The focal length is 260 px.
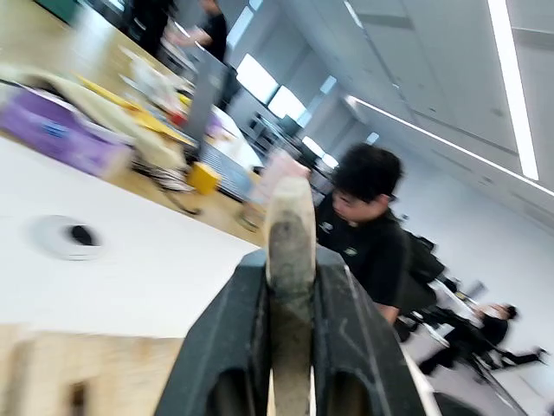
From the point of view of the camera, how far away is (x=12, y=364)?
0.14 m

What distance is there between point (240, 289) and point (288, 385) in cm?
3.7

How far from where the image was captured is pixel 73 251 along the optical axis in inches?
9.72

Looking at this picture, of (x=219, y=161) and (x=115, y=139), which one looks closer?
(x=115, y=139)

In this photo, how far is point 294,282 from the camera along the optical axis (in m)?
0.07

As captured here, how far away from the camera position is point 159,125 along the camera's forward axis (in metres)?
0.52

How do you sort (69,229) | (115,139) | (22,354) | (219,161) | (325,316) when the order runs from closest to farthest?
(325,316) → (22,354) → (69,229) → (115,139) → (219,161)

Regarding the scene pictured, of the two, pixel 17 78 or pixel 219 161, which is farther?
pixel 219 161

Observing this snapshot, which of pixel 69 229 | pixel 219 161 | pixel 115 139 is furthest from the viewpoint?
pixel 219 161

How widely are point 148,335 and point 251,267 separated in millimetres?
217

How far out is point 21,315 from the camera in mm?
180

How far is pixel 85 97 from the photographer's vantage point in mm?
373

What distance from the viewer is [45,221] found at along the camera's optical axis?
249 mm

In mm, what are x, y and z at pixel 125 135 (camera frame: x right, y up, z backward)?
(-251, 145, -414)

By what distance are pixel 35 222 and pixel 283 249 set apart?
289 mm

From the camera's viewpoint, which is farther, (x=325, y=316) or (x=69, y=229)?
(x=69, y=229)

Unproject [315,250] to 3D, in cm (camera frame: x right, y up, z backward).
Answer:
(0.9, -0.7, -7.4)

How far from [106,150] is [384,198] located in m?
0.71

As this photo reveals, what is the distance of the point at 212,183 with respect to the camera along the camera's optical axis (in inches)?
23.34

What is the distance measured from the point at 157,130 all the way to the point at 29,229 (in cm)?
32.7

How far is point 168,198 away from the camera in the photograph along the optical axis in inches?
18.41

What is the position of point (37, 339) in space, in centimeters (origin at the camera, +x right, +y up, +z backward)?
(-14.7, -6.6, -15.5)

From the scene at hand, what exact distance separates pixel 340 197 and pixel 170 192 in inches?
20.02
